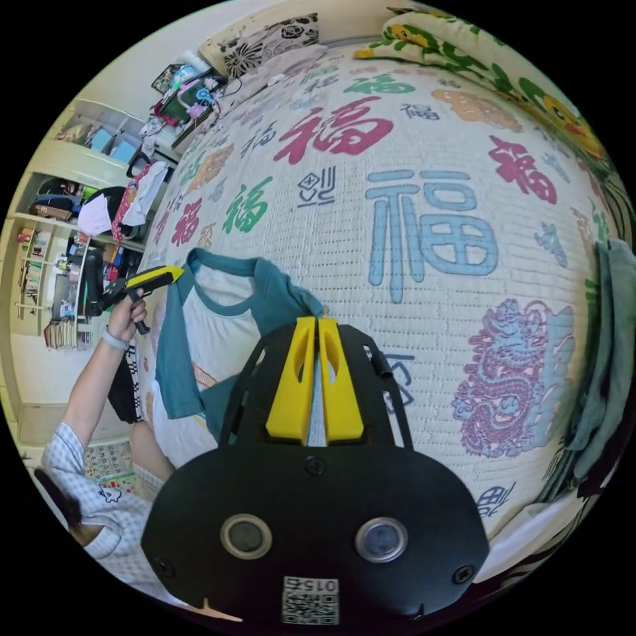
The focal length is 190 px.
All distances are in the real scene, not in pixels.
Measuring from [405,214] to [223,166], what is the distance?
0.467 metres

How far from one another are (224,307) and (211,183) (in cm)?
35.8

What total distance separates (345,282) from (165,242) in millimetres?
597

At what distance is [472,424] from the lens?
5.09 inches

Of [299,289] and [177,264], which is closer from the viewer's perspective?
[299,289]

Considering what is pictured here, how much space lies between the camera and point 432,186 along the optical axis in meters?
0.157

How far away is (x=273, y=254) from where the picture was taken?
23.4cm

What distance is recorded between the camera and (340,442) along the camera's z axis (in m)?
0.057

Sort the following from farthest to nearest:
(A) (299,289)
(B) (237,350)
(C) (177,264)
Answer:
1. (C) (177,264)
2. (B) (237,350)
3. (A) (299,289)

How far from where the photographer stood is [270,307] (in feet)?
0.727

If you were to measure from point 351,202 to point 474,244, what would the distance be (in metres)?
0.147

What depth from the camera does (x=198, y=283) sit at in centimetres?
30.8

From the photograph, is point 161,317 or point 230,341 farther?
point 161,317

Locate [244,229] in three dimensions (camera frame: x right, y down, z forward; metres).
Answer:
(-0.116, -0.147, 0.264)

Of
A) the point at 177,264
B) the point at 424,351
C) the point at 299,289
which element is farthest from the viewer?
the point at 177,264

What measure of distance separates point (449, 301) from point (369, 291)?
8.0 centimetres

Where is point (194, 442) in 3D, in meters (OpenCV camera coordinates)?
(-0.260, 0.256, 0.297)

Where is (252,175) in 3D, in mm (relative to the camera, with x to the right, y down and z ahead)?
(-121, -276, 276)

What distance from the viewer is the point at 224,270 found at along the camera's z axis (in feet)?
0.886

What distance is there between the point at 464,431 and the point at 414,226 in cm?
21.6

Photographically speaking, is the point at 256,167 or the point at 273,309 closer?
the point at 273,309

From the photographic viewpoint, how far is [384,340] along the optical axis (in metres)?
0.173

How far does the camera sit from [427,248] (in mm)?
160
